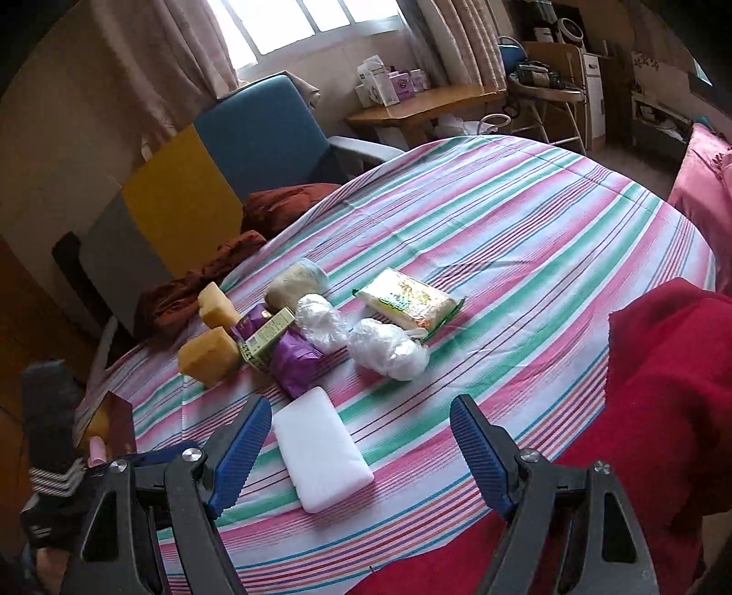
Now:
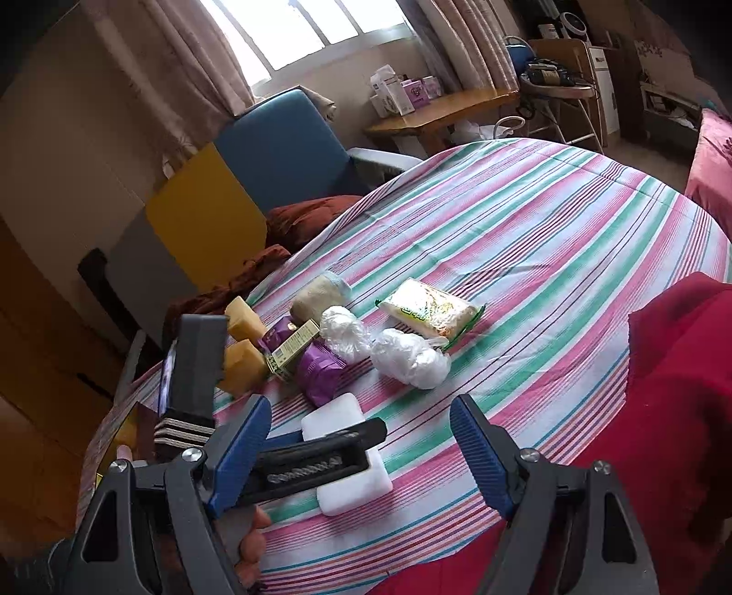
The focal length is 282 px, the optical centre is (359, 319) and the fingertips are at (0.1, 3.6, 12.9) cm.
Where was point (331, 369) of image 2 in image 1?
[307, 359]
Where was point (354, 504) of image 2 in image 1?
[336, 498]
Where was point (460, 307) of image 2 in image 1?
[439, 299]
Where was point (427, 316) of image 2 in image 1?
[405, 307]
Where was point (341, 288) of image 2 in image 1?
[318, 275]
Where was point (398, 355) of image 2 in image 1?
[376, 346]
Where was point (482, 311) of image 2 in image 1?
[462, 303]
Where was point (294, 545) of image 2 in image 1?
[270, 540]
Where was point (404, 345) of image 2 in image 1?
[383, 336]
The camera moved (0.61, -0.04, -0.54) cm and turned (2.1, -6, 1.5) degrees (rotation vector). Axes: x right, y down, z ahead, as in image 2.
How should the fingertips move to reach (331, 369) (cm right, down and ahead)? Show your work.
In image 1: (307, 359)
Lens distortion: small
Without the rotation = (307, 359) rotated by (-2.1, 6, -1.5) degrees = (338, 370)
Disparity in x = 338 - 331 = 7 px, too small to triangulate
Depth: about 25.2 cm
Right of the camera = (x - centre x) * depth / focal length = (331 - 359) * 25.2 / 282 = -2.5 cm
Down from the camera = (y - centre y) * depth / focal length = (369 - 319) * 25.2 / 282 = 4.5 cm
From the fingertips = (right, down, depth) - fingertips = (-2.5, 4.5, 25.2) - (0.1, 3.6, 12.9) = (-2.6, 0.9, 12.3) cm
Between the fingers? no
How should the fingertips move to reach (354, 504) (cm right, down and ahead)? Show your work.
In image 1: (336, 498)
Lens distortion: too large to triangulate
Depth: about 17.2 cm
Right of the camera: about -0.3 cm
Down from the camera: about 13.3 cm
From the fingertips = (right, down, depth) - fingertips = (-0.3, 13.3, 17.2) - (0.1, 3.6, 12.9) = (-0.4, 9.7, 4.3) cm
Between the fingers? no
